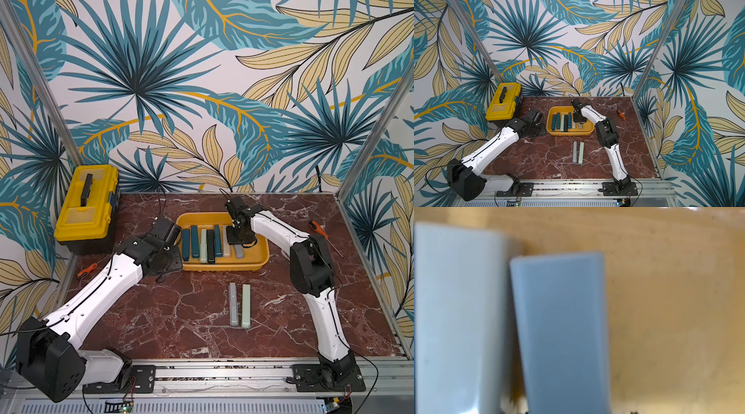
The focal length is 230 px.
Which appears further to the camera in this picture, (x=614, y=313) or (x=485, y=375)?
(x=614, y=313)

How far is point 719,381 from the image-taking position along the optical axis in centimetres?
11.0

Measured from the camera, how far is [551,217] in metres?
0.09

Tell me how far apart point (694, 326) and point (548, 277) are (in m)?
0.07

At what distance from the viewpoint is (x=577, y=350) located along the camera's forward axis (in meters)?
0.07

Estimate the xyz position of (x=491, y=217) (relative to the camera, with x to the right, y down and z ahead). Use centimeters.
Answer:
(-3.7, -3.6, 9.4)

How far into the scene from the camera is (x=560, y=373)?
0.235 ft

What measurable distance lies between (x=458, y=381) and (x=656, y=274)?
0.08 metres

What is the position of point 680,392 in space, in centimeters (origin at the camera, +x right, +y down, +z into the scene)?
(4.7, 3.5, 11.1)

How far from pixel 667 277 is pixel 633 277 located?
0.01 m

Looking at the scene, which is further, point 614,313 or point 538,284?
point 614,313

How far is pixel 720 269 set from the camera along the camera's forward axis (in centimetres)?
9.9

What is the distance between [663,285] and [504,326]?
0.221 ft

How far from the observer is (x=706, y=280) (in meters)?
0.10

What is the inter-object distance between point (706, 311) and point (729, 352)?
21mm

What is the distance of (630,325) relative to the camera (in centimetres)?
10.4

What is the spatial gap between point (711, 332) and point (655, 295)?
3.0 cm

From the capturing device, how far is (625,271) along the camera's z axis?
9.9 cm

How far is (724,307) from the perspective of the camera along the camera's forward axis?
103 millimetres

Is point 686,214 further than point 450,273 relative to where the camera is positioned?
Yes

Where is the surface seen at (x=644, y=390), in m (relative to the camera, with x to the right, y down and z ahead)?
(0.030, 0.034, 0.111)
